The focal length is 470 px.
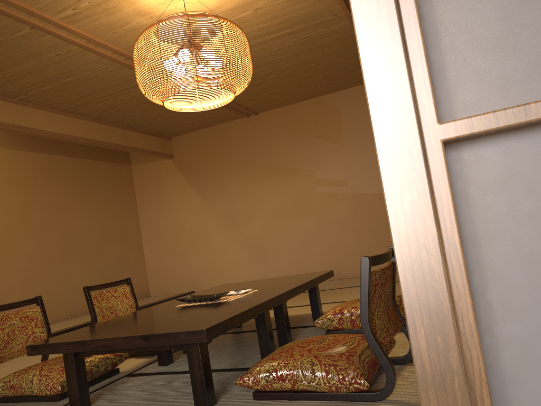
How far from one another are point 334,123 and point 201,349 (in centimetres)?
483

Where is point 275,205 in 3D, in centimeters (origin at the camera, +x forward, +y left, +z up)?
(667, -7, 10)

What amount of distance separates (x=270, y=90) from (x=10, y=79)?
9.32ft

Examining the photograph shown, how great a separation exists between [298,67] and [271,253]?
8.77ft

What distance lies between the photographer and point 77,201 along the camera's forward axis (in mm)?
6437

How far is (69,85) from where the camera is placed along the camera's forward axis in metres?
4.66

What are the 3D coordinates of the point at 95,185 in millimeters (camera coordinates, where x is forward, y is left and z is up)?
(6809, 2538, 393)

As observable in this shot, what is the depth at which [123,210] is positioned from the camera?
7273 millimetres

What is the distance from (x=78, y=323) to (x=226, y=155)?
3097 mm

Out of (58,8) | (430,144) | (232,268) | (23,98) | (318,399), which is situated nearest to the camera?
(430,144)

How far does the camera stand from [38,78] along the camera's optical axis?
14.3ft

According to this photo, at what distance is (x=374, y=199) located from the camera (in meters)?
6.15

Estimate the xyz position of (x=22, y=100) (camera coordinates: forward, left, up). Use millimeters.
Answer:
(4847, 2567, 1155)

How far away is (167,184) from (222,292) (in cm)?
436

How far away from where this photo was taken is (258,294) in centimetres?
279

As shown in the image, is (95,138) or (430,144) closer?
(430,144)

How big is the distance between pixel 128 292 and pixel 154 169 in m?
3.84

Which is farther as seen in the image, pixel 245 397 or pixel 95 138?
pixel 95 138

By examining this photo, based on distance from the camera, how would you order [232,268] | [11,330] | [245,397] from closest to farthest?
[245,397]
[11,330]
[232,268]

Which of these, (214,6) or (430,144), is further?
(214,6)

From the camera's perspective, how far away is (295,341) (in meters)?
2.30

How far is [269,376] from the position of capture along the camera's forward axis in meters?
1.94

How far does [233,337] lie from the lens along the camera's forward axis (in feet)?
11.4
